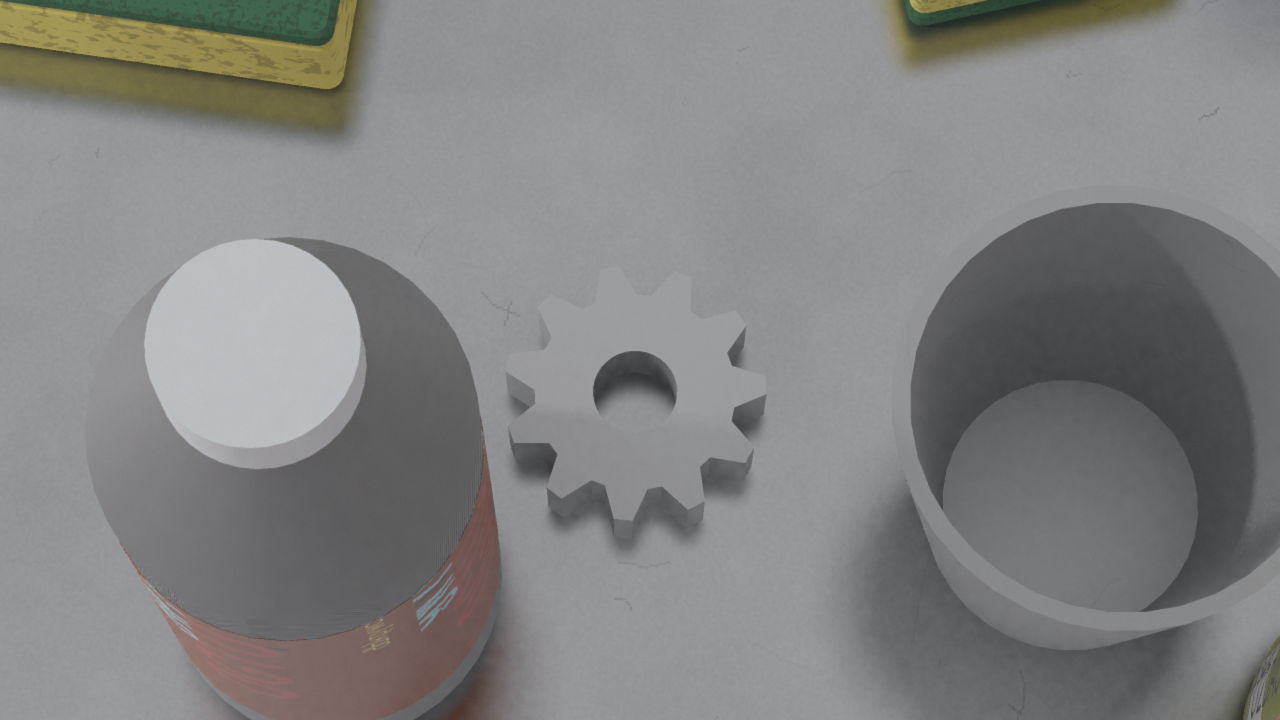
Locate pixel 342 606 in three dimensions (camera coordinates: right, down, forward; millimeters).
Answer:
(-44, 37, 592)

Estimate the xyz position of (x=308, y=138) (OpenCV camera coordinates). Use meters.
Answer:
(-0.061, -0.041, 0.731)

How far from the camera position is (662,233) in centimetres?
72.7

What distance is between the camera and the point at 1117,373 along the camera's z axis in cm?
70.9

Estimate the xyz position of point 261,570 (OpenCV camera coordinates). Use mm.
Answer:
(-56, 31, 584)

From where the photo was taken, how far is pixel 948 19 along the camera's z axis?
736 mm

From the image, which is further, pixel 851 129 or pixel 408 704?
pixel 851 129

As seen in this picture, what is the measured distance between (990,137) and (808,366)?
0.181 feet

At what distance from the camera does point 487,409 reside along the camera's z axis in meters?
0.72

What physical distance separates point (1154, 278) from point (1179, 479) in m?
0.06

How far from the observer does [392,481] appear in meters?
0.58

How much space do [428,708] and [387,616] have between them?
9.5 cm

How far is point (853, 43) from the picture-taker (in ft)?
2.42

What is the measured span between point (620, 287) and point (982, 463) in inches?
2.84

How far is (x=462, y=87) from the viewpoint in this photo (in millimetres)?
734

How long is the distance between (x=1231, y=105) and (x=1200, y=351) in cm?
6.8

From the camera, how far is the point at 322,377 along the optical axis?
21.66 inches

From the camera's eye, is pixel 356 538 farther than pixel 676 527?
No

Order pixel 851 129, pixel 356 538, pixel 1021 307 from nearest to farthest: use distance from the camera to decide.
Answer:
pixel 356 538 < pixel 1021 307 < pixel 851 129

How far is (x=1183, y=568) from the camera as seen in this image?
706 mm

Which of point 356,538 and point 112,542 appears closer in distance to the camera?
point 356,538

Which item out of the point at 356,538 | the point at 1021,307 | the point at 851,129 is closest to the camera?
the point at 356,538

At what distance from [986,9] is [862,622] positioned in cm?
11.7
